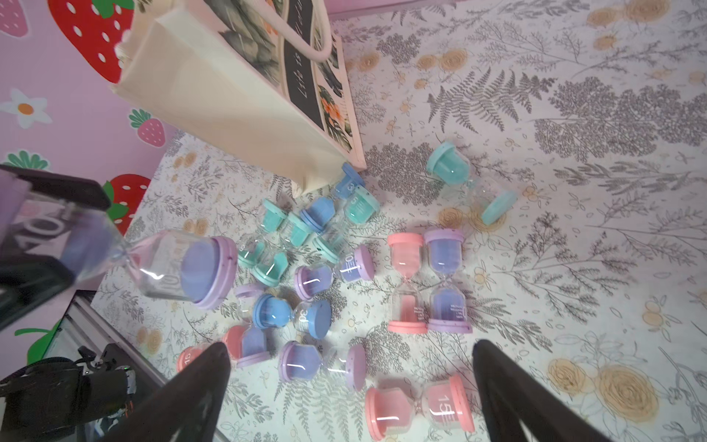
Q1. Checking: how far is the point at (498, 14) from my camera right now (cm)?
A1. 38.0 cm

Q2. What's the z-distance of the point at (136, 111) from the camera (cm)?
A2. 61.8 cm

Q3. The point at (192, 309) farther than the point at (605, 425) by (cm)?
A3. 22.3 cm

Q4. what is distance of the point at (642, 81) to the camera
Use cm.
A4. 28.3 cm

Q5. How far into the scene is the point at (324, 141), counting from the camera (cm)?
A5. 33.6 cm

Q6. So how far away from us is the point at (302, 240) in this picture (cm)?
A6. 37.9 cm

Q7. distance from the point at (136, 111) to the point at (324, 141) (cm)?
A7. 59.3 cm

